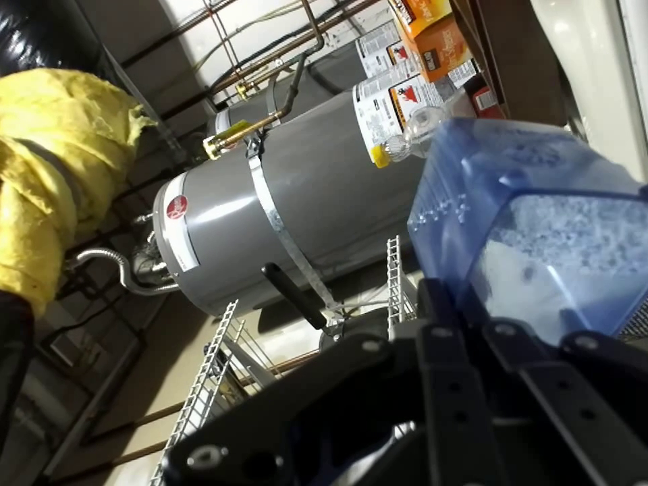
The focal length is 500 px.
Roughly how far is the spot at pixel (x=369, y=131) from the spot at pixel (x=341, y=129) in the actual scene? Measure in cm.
8.0 centimetres
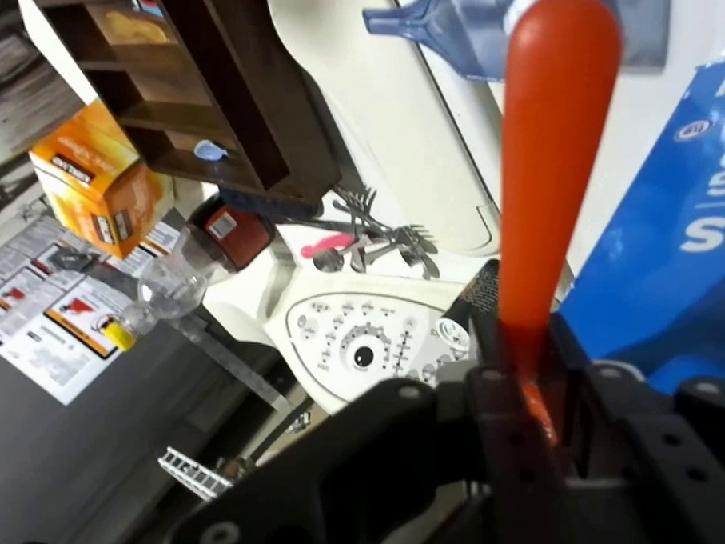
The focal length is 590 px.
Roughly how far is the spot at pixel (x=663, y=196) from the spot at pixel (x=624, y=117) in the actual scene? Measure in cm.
15.8 centimetres
